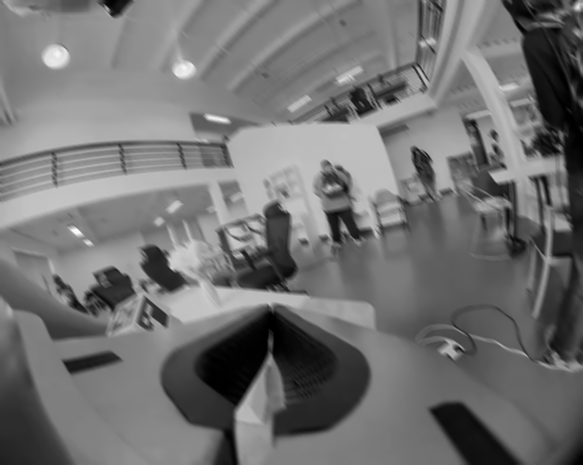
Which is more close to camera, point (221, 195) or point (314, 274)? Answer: point (314, 274)
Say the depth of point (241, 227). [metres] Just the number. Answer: 3.99
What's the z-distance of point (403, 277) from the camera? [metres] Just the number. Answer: 1.72
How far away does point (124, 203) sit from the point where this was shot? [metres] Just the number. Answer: 2.75
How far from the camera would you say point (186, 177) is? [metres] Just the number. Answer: 3.39
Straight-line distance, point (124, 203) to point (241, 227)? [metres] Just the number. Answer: 2.85
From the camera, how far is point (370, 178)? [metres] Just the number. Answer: 3.34
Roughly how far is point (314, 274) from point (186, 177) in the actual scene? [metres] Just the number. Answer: 3.47
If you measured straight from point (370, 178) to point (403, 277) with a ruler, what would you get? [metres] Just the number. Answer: 2.33
